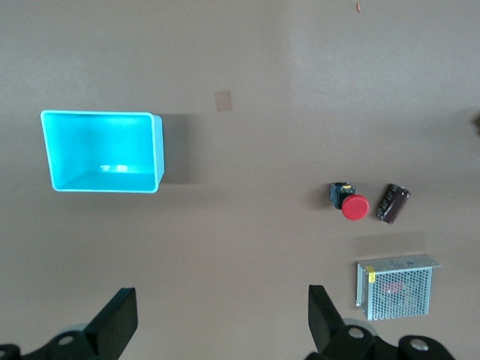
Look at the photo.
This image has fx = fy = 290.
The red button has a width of 3.7 centimetres.
